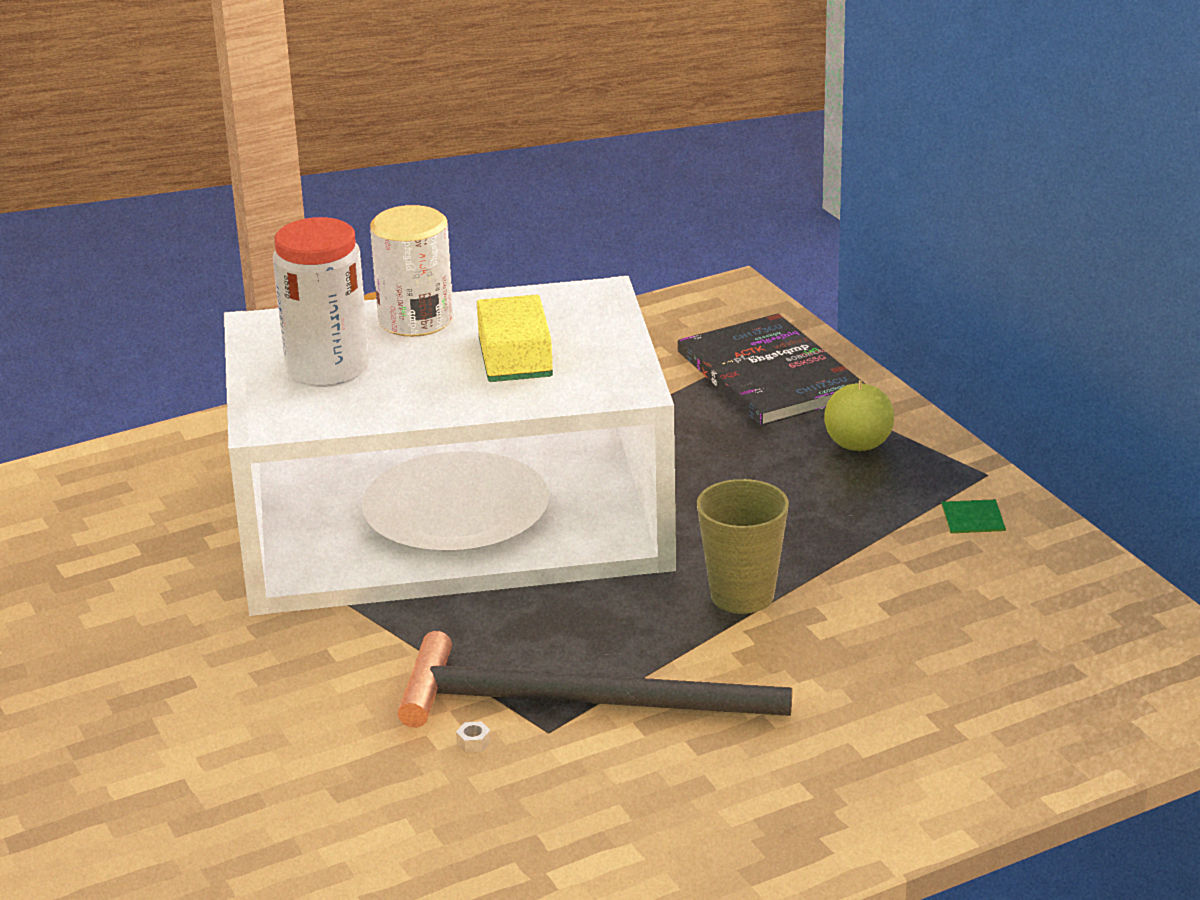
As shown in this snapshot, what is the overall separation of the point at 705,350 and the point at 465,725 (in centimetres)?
70.8

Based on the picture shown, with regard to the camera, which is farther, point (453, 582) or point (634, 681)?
point (453, 582)

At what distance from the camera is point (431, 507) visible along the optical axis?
242.4 centimetres

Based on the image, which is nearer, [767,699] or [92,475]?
[767,699]

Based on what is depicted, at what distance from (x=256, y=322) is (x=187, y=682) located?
15.58 inches

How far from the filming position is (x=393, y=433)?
7.327 ft

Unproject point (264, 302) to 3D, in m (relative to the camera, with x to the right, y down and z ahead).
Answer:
(-0.513, -0.225, 3.748)

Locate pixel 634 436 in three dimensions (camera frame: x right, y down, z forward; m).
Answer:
(0.034, -0.013, 2.426)

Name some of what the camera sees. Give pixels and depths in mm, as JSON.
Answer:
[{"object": "book", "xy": [767, 367], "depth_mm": 2665}, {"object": "plate", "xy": [455, 500], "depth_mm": 2434}]

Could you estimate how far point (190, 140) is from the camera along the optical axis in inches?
209.48

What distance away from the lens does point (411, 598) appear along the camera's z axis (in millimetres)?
2326

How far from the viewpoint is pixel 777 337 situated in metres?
2.72

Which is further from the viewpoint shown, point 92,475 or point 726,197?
point 726,197

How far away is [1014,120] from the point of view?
8.472 feet

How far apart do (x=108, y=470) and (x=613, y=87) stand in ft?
10.23

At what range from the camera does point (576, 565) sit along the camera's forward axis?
7.661 ft

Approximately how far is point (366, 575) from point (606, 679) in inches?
11.59

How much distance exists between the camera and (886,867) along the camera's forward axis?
6.486 ft
